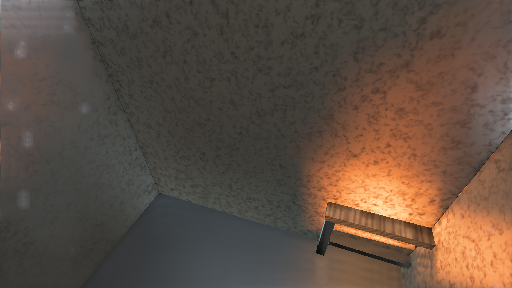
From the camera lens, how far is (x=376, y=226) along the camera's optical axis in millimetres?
1907

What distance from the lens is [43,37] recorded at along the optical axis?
5.138ft

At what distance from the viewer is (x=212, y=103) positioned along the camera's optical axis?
1.87 metres

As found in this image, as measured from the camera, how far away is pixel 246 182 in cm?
233.0

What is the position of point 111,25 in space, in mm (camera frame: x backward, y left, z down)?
(-1740, 1051, -862)

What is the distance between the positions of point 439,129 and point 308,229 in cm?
152.6

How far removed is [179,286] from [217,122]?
156.2cm

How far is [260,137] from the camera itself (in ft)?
6.28

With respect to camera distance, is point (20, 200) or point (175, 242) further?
point (175, 242)

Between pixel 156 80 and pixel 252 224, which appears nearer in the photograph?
pixel 156 80

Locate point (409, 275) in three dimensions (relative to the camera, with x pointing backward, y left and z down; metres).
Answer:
(-2.091, -1.341, 1.149)

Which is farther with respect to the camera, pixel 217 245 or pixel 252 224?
pixel 252 224

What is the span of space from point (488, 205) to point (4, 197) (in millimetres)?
2921

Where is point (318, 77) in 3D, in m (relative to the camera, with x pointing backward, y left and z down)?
(-1.459, -0.381, -0.405)

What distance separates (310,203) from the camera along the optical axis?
7.214 feet

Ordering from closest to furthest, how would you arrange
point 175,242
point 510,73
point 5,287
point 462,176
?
1. point 510,73
2. point 462,176
3. point 5,287
4. point 175,242

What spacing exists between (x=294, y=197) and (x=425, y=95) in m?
1.32

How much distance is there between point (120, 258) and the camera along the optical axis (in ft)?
7.95

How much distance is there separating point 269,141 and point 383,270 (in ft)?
5.57

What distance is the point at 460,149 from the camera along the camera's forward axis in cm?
143.4

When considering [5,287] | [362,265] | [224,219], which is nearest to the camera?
[5,287]

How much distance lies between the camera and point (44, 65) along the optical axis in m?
1.60

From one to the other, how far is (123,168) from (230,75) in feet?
5.16
